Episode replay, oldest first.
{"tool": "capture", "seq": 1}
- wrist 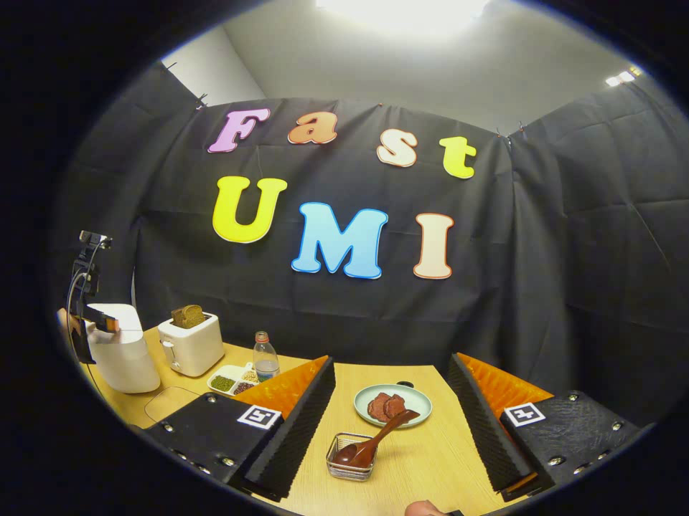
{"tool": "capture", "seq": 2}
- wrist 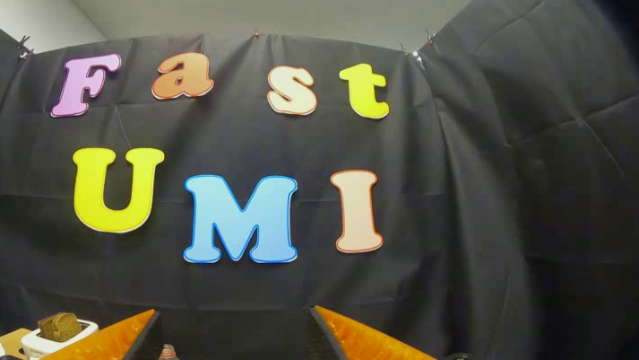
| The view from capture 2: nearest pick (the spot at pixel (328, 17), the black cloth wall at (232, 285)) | The black cloth wall at (232, 285) |
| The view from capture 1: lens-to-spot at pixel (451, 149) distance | 945 millimeters |
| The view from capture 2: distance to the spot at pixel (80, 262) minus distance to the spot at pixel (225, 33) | -397 millimeters |
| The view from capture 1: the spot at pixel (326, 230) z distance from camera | 875 millimeters |
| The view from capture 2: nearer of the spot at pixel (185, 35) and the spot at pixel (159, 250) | The spot at pixel (159, 250) |
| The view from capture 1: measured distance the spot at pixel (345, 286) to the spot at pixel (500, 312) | 629 millimeters |
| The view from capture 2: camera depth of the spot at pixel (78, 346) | 64 millimeters |
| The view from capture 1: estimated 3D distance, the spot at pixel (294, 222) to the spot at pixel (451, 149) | 852 millimeters |
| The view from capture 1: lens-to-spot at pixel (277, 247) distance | 869 millimeters |
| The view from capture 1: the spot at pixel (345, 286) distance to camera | 853 millimeters |
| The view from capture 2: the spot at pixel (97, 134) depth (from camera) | 738 millimeters |
